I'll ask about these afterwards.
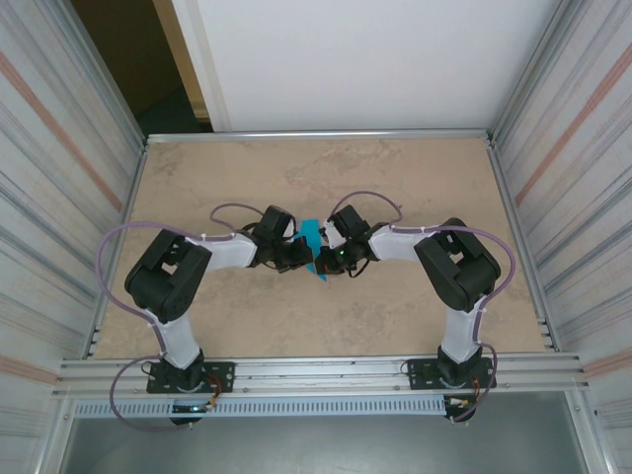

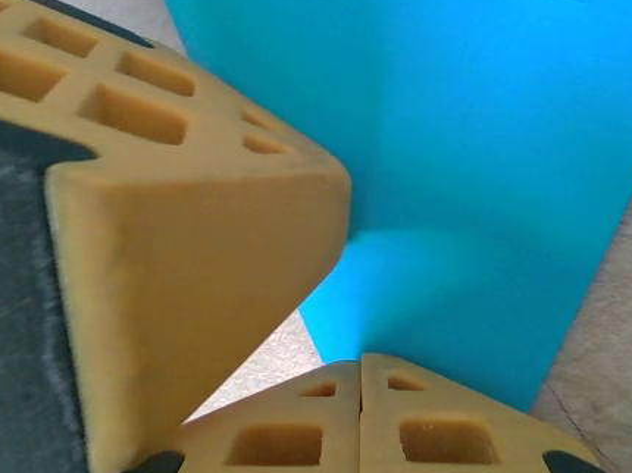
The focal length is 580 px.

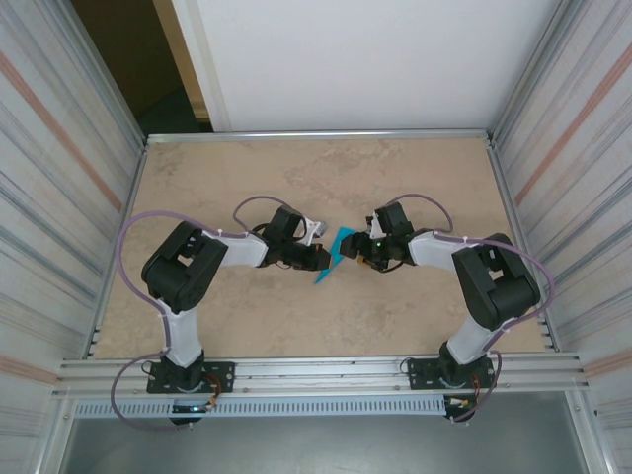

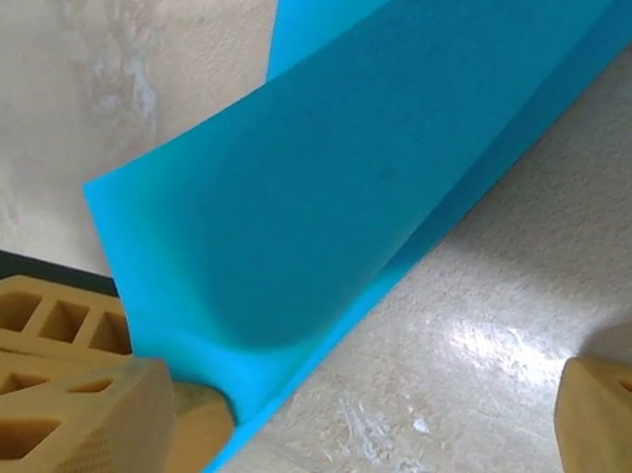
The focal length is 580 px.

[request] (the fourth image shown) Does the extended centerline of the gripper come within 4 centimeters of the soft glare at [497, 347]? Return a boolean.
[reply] true
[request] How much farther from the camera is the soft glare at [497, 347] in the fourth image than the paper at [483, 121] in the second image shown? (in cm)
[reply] 3.1
